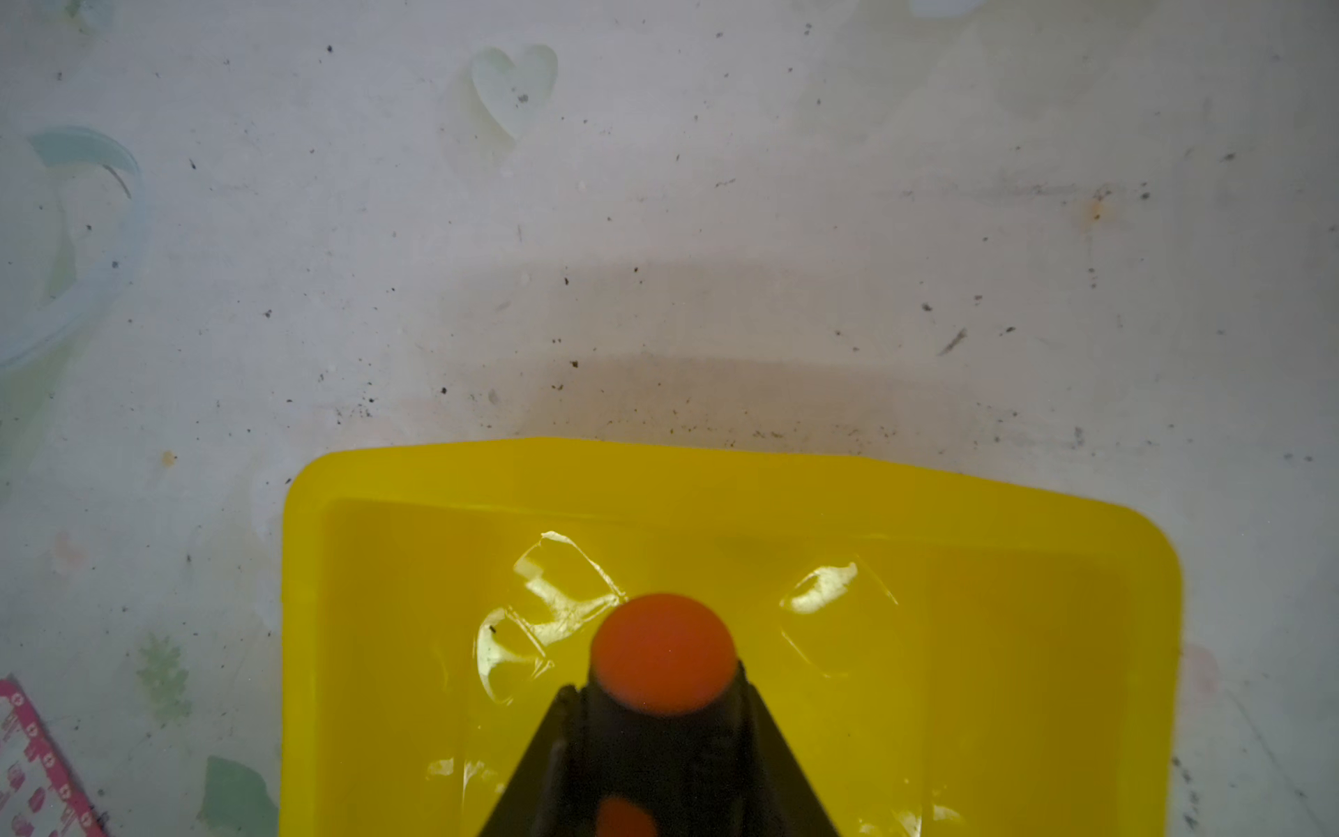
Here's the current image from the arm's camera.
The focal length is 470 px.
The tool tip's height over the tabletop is 7.5cm.
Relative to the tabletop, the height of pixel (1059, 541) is 7.4cm.
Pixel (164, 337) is 0.0cm above the tabletop.
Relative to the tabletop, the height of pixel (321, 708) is 7.4cm.
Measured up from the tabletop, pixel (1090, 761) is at 7.0cm.
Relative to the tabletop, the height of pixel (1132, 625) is 7.4cm.
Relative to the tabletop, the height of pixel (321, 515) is 7.5cm.
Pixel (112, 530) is 0.0cm above the tabletop.
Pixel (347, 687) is 6.9cm above the tabletop.
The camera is 16.9cm above the tabletop.
